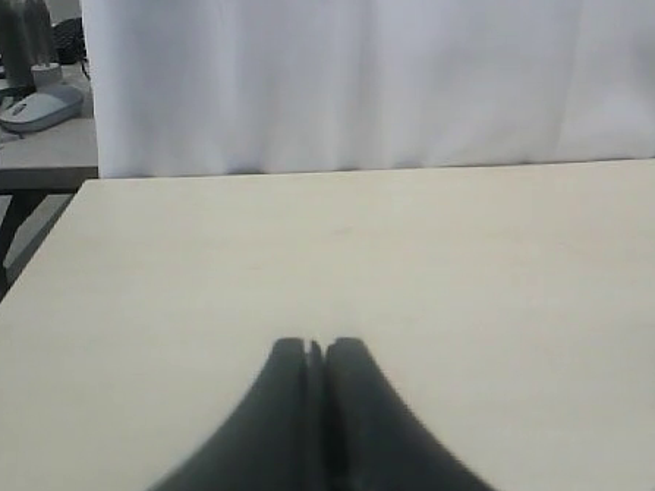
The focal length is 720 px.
the bottle at pixel (16,16)–the mouse at pixel (37,106) distance: 15.4 cm
range the spot at (403,475) to the spot at (311,192): 57.4 cm
the bottle at pixel (16,16) camera depth: 88.7 cm
the mouse at pixel (37,106)/the spot at (374,271) closer to camera: the spot at (374,271)
Euclidean distance the spot at (537,339) to the spot at (188,340): 21.9 cm
Distance (the spot at (223,337), the spot at (374,271)): 12.5 cm
